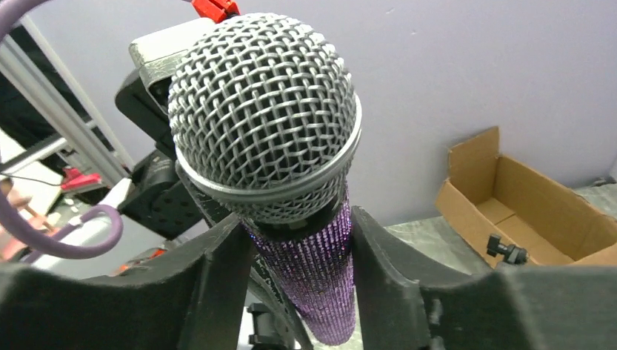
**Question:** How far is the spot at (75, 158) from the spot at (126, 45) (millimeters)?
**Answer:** 380 millimeters.

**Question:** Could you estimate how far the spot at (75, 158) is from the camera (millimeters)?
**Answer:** 753 millimeters.

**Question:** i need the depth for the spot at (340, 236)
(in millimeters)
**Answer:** 112 millimeters.

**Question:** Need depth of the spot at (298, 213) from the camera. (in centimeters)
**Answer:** 8.7 centimeters.

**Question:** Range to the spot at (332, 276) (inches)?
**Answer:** 5.0 inches.

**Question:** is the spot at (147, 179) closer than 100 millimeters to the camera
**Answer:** No.

